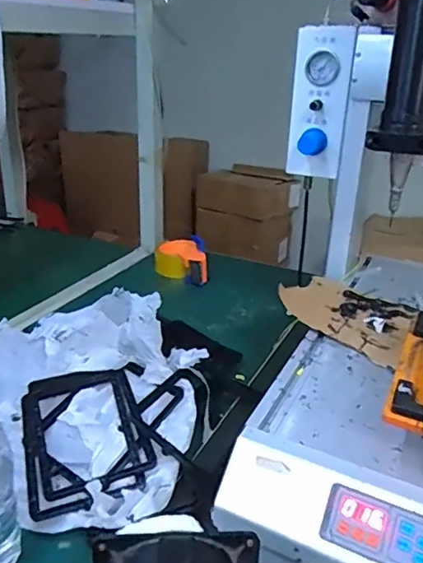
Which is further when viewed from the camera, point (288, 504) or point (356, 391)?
point (356, 391)

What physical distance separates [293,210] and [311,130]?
155.6 centimetres

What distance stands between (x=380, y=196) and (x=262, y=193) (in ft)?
1.604

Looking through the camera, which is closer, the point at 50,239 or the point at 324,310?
the point at 324,310

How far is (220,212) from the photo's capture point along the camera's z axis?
7.394 ft

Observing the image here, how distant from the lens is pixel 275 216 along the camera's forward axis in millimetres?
2169

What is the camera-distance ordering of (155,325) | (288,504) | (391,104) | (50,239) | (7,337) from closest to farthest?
(288,504)
(391,104)
(155,325)
(7,337)
(50,239)

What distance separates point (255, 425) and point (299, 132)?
1.425 ft

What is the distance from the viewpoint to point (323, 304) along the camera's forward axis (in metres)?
0.697

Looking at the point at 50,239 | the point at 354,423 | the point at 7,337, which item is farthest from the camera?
the point at 50,239

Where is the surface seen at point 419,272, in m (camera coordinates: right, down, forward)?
(0.331, -0.016, 0.839)

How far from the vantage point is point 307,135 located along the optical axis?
2.344ft

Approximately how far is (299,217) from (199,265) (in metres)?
1.309

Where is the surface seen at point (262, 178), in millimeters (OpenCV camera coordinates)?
(236, -477, 2392)

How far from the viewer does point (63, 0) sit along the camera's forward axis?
87.8cm

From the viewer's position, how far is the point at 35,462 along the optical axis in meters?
0.562

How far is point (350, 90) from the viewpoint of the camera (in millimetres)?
693

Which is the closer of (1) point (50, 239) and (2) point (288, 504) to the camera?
(2) point (288, 504)

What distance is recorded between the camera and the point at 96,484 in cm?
51.6

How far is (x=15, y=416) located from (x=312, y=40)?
2.006 ft

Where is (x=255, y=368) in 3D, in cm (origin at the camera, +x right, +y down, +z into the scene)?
(6.7, 13.2, 80.1)

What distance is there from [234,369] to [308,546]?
14.93 inches

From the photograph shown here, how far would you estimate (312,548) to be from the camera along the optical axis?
41.8 cm
